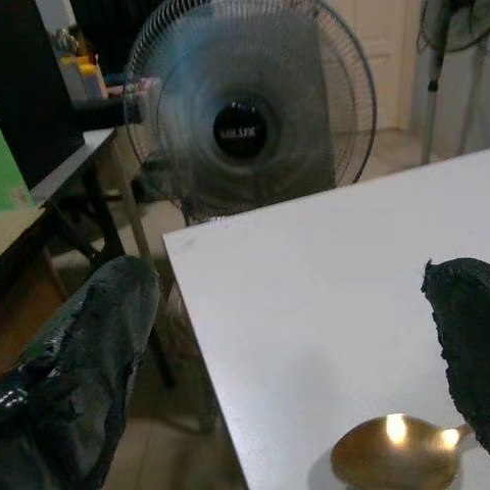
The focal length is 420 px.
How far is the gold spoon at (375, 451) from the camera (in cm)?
19.7
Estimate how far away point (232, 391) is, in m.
0.252
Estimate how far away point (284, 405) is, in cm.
23.8
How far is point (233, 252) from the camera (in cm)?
39.0
